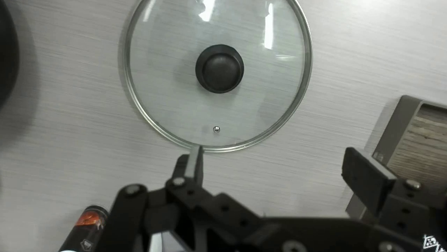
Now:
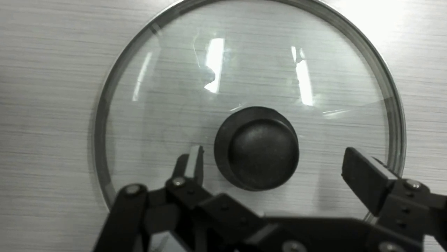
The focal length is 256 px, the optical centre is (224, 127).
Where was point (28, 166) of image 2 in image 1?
[78, 57]
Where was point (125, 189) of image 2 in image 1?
on the gripper
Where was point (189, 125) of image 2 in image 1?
[182, 48]
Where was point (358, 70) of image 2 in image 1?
[294, 31]
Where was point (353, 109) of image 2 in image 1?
[285, 55]
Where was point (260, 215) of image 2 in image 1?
[218, 110]
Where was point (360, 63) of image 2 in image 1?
[295, 27]
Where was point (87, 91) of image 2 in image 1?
[119, 14]
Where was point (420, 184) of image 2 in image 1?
on the gripper
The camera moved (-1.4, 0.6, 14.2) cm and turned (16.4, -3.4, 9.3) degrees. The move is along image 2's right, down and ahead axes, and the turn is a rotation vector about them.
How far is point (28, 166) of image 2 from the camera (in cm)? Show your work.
In image 1: (78, 57)
Lens distortion: small
Corrected for the turn = (78, 57) rotated by (-16.4, 3.4, -9.3) degrees = (97, 154)
Parallax in x = 97 - 28 = 69 px
Pixels from centre = 97 - 224 = -127 px
Depth = (focal length * move right - pixels from centre * move ahead) / parallax = (256 * (-1.4) - (-127) * 14.2) / 69 = (-358.4 - (-1803.4)) / 69 = 1445 / 69 = 20.9 cm
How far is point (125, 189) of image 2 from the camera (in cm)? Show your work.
In image 1: it moves with the camera, so can't triangulate
Estimated depth ~ 10.6 cm
